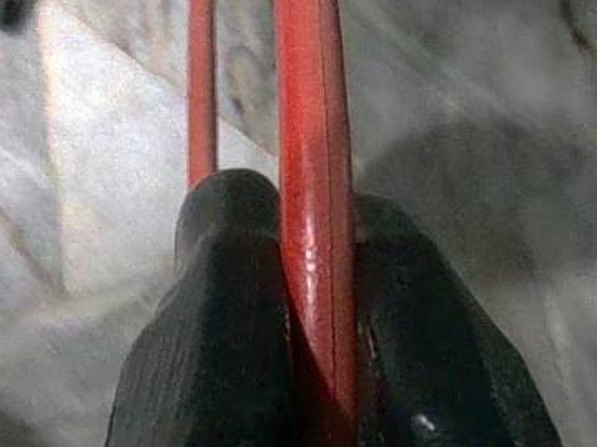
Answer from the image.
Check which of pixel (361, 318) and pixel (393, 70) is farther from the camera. pixel (393, 70)
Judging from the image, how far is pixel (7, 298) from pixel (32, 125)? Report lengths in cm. 16.8
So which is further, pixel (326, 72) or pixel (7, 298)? pixel (7, 298)
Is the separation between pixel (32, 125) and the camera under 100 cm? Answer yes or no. Yes.
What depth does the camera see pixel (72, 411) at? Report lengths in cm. 62.2
